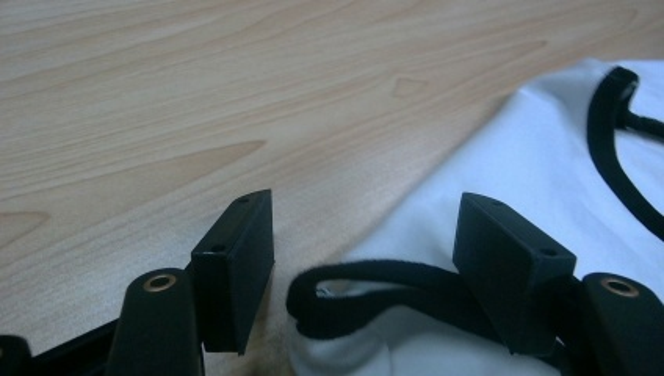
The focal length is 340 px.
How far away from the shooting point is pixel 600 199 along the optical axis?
0.420ft

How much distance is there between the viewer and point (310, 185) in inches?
4.85

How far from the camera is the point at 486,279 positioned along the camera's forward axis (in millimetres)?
79

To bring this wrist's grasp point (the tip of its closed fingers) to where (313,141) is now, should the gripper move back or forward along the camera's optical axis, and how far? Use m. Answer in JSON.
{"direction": "forward", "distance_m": 0.021}

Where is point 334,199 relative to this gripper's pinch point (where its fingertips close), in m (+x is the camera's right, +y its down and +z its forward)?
(-0.009, -0.003, 0.008)

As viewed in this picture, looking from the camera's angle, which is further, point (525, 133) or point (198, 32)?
point (198, 32)

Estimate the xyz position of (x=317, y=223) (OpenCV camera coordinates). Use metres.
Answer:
(-0.005, 0.012, 0.116)

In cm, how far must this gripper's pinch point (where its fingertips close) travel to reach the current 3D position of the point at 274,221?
2.9

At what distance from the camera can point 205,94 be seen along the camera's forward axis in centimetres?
14.0

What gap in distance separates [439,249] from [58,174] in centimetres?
12.5

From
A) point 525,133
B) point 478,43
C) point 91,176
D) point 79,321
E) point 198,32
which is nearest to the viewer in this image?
point 79,321

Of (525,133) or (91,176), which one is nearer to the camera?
(91,176)

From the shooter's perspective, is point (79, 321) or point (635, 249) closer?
point (79, 321)

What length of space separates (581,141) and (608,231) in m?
0.041

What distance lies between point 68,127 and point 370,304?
0.406 ft

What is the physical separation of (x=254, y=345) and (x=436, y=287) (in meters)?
0.052

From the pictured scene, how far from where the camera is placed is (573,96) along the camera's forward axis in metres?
0.146

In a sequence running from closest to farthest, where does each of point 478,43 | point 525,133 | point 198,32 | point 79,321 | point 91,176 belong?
point 79,321 < point 91,176 < point 525,133 < point 198,32 < point 478,43

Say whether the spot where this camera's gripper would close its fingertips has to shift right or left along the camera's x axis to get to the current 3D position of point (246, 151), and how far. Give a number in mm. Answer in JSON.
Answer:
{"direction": "left", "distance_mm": 42}

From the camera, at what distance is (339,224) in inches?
4.58

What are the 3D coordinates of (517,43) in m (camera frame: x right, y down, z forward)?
(0.105, -0.082, 0.191)

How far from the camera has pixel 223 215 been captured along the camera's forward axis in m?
0.080

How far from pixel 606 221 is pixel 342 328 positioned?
10.8 cm

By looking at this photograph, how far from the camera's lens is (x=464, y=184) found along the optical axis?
0.109 metres

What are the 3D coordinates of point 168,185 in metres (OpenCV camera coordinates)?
(-0.056, -0.001, 0.116)

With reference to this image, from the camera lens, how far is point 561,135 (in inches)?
5.50

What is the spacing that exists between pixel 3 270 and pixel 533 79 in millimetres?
226
